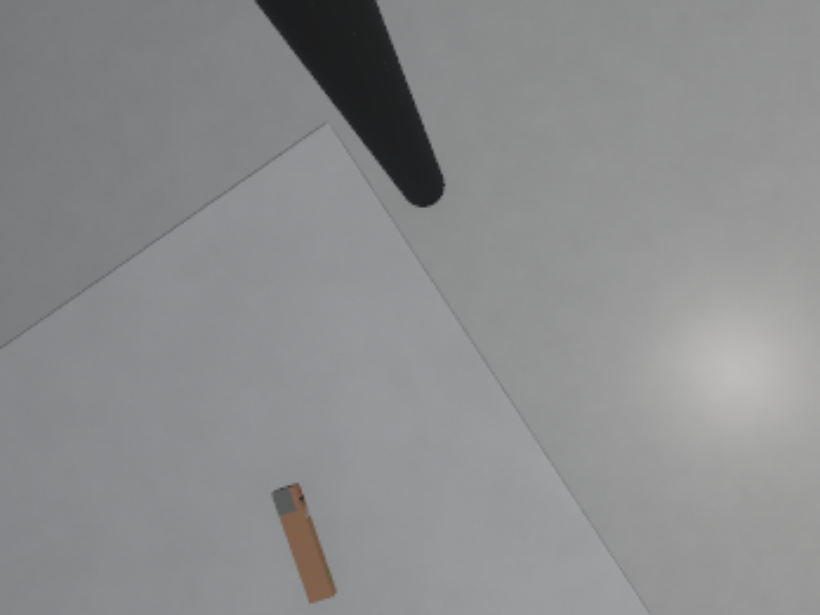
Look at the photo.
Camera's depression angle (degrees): 82
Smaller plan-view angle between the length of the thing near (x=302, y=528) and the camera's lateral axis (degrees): 71
